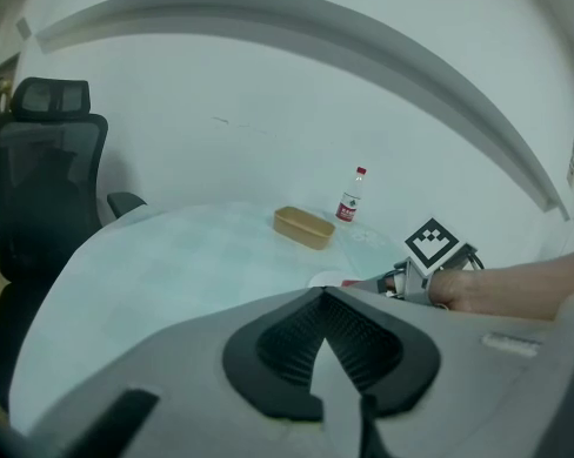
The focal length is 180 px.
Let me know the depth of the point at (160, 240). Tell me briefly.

From the viewpoint of this photo, the point at (160, 240) is 31.4 cm away.

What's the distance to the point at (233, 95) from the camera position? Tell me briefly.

The depth of the point at (233, 95) is 60.1 cm.

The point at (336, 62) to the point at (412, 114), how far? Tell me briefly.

A string stretched from the point at (336, 62) to the point at (412, 114) would measure 39.7 cm.

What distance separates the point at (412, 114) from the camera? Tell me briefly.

In camera coordinates, the point at (412, 114) has a depth of 54.9 cm.

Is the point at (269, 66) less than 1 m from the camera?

yep

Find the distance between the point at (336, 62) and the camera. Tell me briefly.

The point at (336, 62) has a depth from the camera of 50.3 cm.

